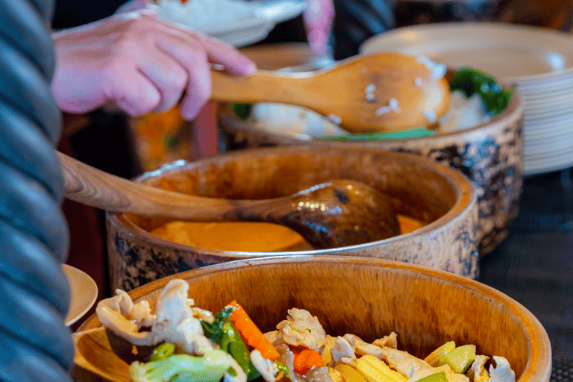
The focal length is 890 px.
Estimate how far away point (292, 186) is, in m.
0.775
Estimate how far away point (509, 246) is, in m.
0.829
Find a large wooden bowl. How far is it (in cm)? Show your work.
Pixel: (292, 176)
Endpoints: (107, 221), (474, 197)
Span in pixels = √((474 - 107)² + (221 - 197)²) = 368 px
Physical span ≈ 29.5 cm
Depth = focal length · physical span / span in pixels = 890 · 29.5 / 368 = 71.3 cm
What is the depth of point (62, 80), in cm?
73.5
